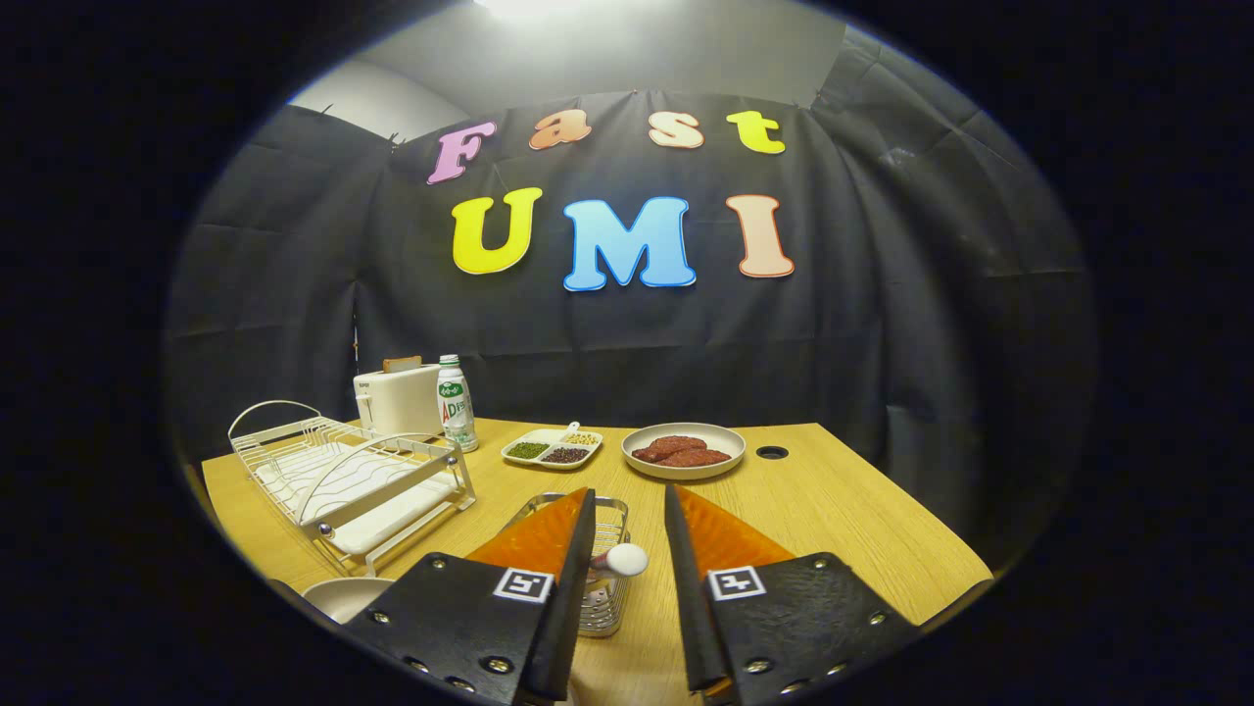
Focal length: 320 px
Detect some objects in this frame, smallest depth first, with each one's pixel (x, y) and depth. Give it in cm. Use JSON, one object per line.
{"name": "brown meat patty", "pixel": [693, 457], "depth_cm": 45.9}
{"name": "white toaster", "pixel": [406, 401], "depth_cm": 47.0}
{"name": "white plastic bottle", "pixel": [454, 399], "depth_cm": 48.5}
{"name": "brown meat patty", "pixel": [662, 447], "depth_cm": 50.6}
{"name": "white divided plate", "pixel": [727, 440], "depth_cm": 52.3}
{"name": "blue letter", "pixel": [656, 229], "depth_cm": 79.2}
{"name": "yellow letter", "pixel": [469, 255], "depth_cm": 80.2}

